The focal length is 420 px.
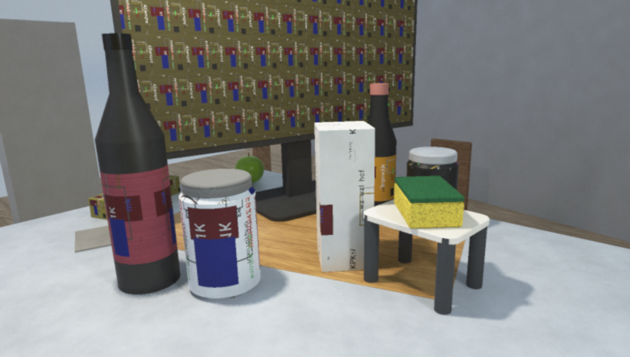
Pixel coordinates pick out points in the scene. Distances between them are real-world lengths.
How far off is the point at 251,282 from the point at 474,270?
0.867ft

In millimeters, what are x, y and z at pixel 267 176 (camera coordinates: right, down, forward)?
(-119, -5, 1046)

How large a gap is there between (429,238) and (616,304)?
226mm

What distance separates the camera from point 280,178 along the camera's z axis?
1022 millimetres

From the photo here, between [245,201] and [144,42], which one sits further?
[144,42]

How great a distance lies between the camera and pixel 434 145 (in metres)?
2.797

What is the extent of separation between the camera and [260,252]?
0.616 metres

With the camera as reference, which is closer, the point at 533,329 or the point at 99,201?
the point at 533,329

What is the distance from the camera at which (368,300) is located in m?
0.484

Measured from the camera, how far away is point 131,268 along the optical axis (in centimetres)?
50.1

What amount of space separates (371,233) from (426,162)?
0.627 ft

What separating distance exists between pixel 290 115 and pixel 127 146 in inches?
14.72

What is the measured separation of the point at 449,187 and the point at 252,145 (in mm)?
393

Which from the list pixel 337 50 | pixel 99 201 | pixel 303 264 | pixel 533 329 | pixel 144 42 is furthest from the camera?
pixel 337 50

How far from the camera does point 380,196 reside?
0.705 m

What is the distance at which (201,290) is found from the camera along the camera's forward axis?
48.8 cm

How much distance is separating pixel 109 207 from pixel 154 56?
0.263 meters

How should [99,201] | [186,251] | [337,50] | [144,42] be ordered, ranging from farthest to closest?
1. [337,50]
2. [99,201]
3. [144,42]
4. [186,251]

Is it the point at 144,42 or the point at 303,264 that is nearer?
the point at 303,264

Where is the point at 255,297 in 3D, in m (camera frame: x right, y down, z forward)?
(-0.071, 0.140, 0.498)

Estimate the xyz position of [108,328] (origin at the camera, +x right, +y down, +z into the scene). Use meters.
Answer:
(-0.218, 0.158, 0.444)

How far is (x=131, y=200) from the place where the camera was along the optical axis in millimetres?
480

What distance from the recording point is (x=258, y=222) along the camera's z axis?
73.4cm
